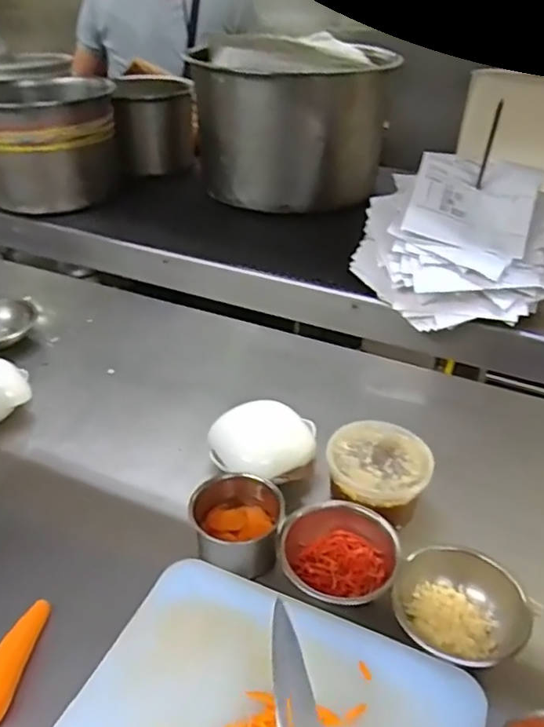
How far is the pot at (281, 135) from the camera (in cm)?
58.6
